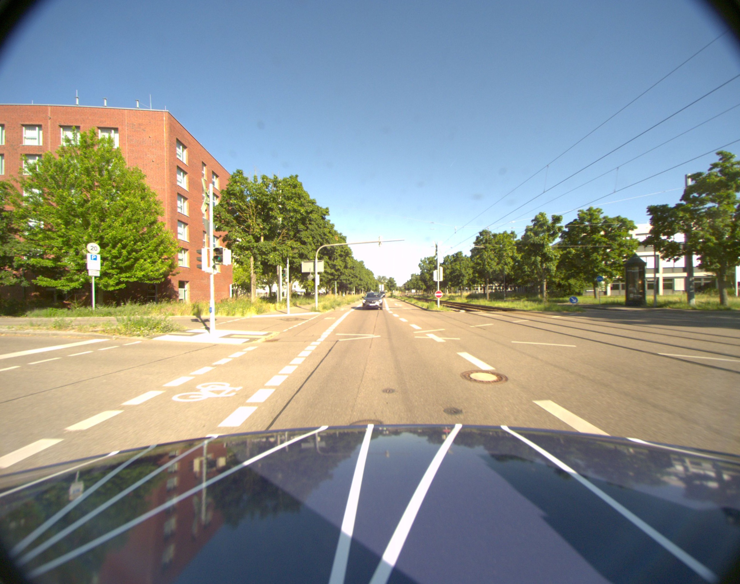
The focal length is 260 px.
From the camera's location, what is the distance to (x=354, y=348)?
7.87 metres

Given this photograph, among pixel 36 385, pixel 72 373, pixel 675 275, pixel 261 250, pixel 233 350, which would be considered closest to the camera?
pixel 36 385

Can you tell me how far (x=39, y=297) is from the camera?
75.7ft

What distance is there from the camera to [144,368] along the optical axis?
5.89 meters

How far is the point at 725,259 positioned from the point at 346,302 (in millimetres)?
32027

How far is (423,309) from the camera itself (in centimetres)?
2347

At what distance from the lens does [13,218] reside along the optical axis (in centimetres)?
1638

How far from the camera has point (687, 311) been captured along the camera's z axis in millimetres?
20753

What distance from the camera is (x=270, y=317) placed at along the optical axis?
54.1 feet

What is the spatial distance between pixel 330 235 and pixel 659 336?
24.6 m

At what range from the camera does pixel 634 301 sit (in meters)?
26.3

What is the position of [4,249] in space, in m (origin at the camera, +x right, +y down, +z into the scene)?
(-22.01, -2.74, 15.58)

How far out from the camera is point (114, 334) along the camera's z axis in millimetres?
8474

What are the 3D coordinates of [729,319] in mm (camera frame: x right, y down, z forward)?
(20711, 1437, 15038)

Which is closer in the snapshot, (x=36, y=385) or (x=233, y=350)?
(x=36, y=385)

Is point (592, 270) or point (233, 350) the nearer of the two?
point (233, 350)

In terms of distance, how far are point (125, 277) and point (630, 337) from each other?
94.2ft

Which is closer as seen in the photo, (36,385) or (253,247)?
(36,385)

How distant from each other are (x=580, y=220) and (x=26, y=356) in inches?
1768

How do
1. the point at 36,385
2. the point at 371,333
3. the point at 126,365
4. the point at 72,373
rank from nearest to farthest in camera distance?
the point at 36,385 → the point at 72,373 → the point at 126,365 → the point at 371,333

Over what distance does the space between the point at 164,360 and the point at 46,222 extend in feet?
62.4

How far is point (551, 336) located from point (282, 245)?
18916 millimetres

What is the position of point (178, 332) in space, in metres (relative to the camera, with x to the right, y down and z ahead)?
(-7.39, 1.45, 9.96)
